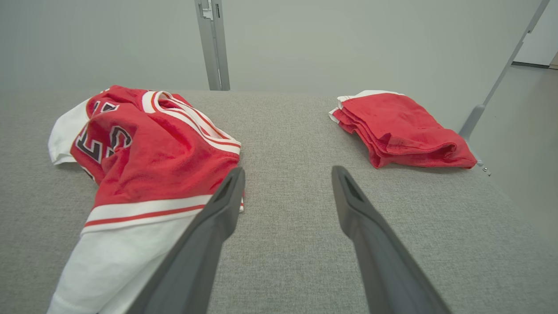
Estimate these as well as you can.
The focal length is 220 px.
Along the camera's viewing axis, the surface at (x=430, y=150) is 10.4 inches out.
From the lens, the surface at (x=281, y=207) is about 8.9 inches away.
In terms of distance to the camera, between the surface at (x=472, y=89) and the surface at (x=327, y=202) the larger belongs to the surface at (x=472, y=89).
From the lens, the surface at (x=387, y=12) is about 24.0 inches away.
